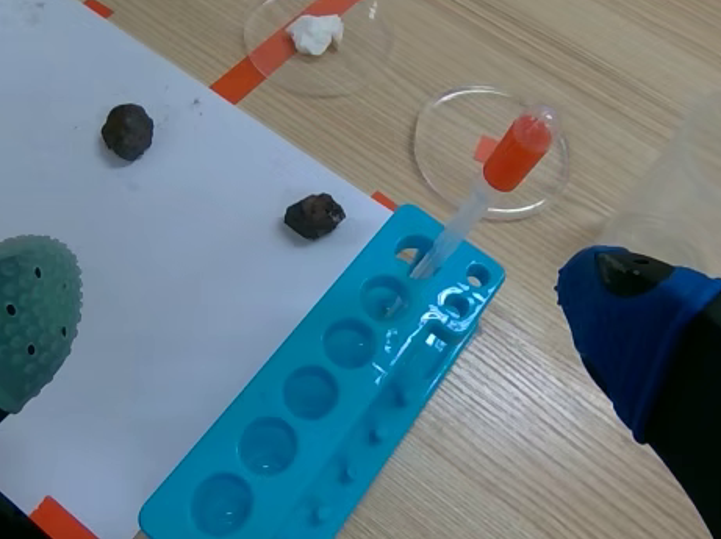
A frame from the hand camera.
Q1. Tell me how far into the scene the blue rack at <324, 474> sits, measured from the camera.
A1. 21.0 cm.

Q2. What's the depth to the red-bulbed dropper at <495, 185>?
A2. 17.9 cm.

Q3. Which one is less deep in the scene, the point at <466, 150> or the point at <179, 356>?
A3. The point at <179, 356>.

Q4. Which one is more distant from the lens: the point at <194, 346> or the point at <598, 13>?
A4. The point at <598, 13>.

Q5. What distance is the point at <74, 214> from the camera at?
A5. 31.2 cm.

